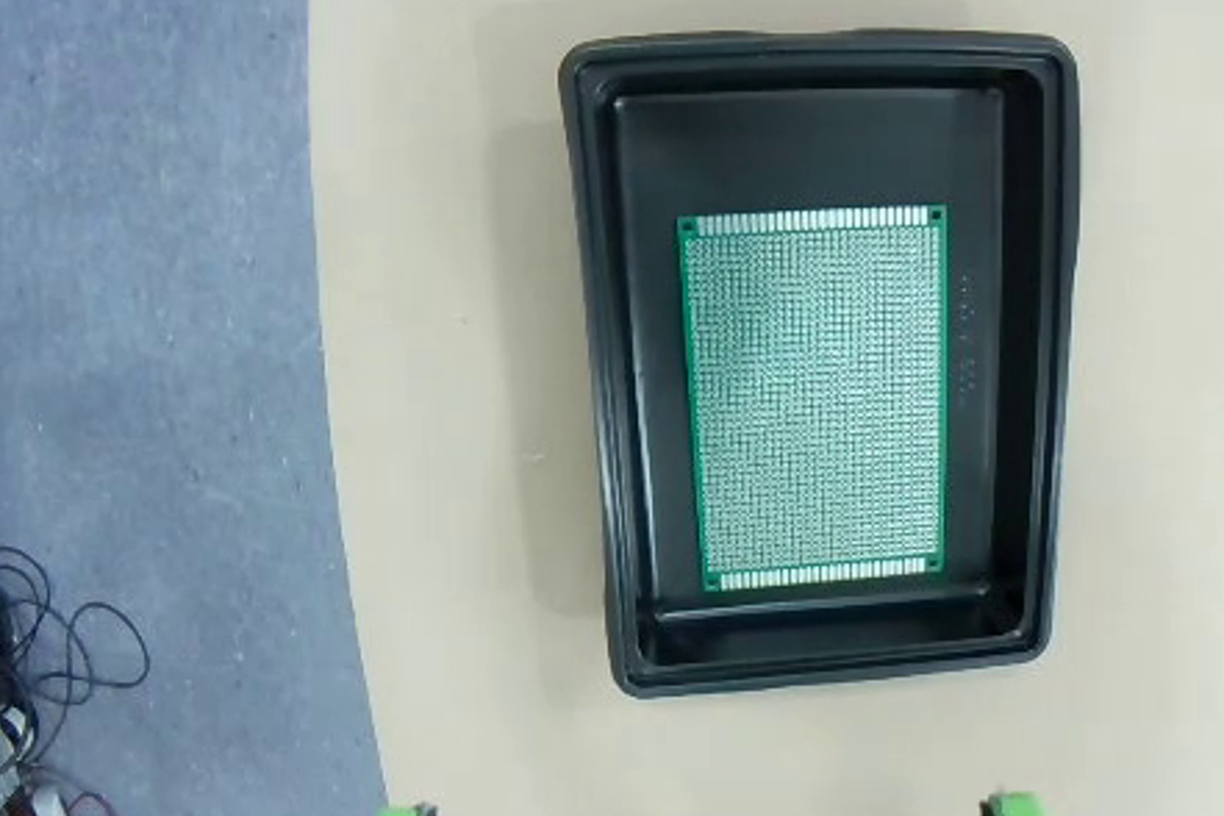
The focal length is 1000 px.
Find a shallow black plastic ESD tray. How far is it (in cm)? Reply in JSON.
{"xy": [689, 126], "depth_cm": 26.7}
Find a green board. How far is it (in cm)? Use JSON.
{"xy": [811, 306], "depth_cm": 29.0}
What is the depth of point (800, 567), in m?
0.321
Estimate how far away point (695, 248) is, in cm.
28.1
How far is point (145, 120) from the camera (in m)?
1.016
